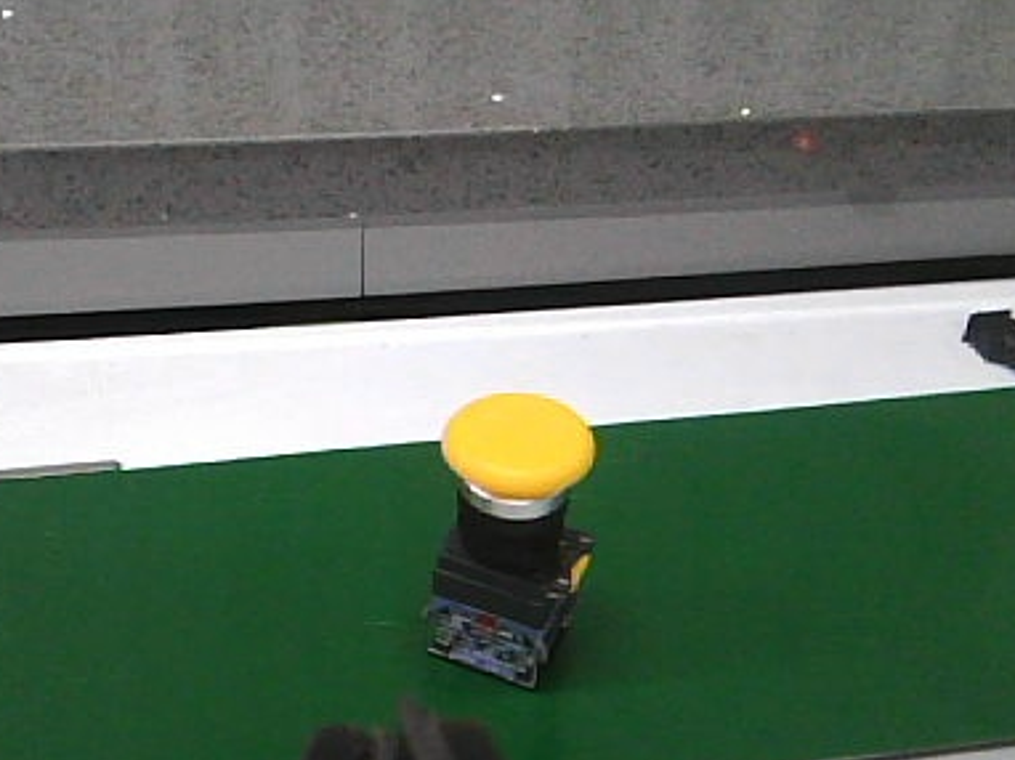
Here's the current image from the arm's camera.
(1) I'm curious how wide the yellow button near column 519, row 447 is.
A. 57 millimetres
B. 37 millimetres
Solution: B
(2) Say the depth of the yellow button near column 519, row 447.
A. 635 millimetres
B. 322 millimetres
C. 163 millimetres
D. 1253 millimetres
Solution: B
